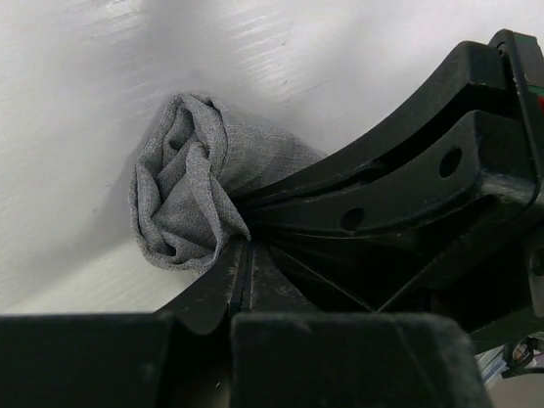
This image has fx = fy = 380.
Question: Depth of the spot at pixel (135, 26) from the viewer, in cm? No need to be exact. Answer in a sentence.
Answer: From the look of it, the spot at pixel (135, 26) is 13 cm from the camera.

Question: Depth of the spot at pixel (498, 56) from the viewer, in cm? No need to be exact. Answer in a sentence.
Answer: From the look of it, the spot at pixel (498, 56) is 10 cm from the camera.

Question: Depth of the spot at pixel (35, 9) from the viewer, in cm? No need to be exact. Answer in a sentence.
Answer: From the look of it, the spot at pixel (35, 9) is 12 cm from the camera.

